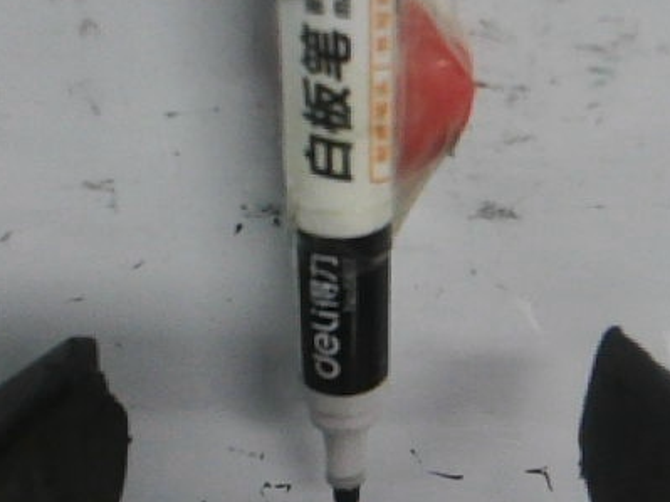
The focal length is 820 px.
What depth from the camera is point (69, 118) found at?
0.140 m

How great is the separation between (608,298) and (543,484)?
0.046 m

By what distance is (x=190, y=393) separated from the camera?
0.549ft

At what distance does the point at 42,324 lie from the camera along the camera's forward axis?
162 millimetres

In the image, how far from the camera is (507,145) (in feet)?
0.452

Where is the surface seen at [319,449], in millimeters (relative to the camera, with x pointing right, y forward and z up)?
(-3, 173, -41)

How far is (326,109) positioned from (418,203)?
1.64 inches

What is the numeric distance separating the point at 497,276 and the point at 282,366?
0.046 m

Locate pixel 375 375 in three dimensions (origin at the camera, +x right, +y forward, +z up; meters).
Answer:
(0.006, 0.129, -0.019)

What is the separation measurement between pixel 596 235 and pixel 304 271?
0.185 feet

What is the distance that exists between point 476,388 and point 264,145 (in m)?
0.064

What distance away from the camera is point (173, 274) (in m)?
0.154

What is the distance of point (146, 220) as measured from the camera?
0.487 feet

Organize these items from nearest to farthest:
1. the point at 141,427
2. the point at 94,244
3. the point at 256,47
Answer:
the point at 256,47 → the point at 94,244 → the point at 141,427

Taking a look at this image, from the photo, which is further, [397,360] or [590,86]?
[397,360]

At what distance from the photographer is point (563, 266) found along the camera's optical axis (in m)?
0.148

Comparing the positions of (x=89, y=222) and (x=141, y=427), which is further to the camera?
(x=141, y=427)

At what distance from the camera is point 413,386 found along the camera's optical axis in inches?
6.42

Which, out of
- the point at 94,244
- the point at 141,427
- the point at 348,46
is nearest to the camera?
the point at 348,46

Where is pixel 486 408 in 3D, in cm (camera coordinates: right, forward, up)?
(3.0, 16.4, -3.1)

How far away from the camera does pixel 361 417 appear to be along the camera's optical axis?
0.432 feet

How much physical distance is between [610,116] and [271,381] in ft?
0.266

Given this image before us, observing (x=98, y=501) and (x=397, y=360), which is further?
(x=397, y=360)
